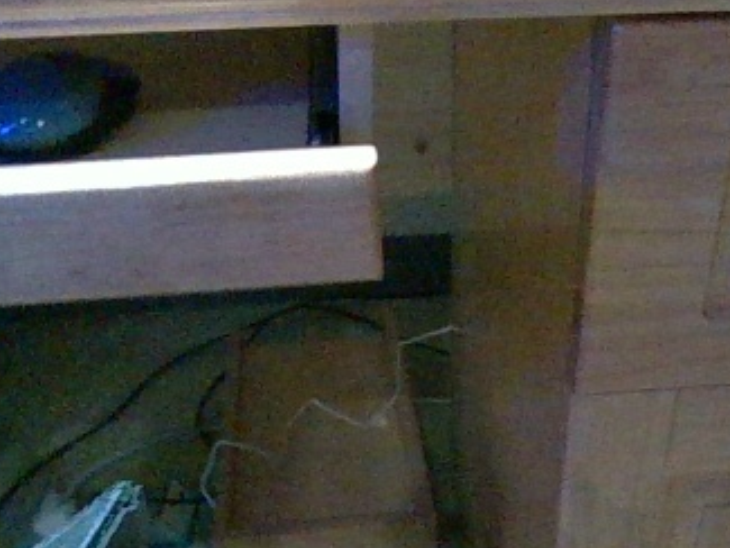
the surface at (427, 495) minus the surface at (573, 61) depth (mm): 575
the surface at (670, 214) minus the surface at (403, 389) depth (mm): -768
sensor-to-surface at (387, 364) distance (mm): 1254
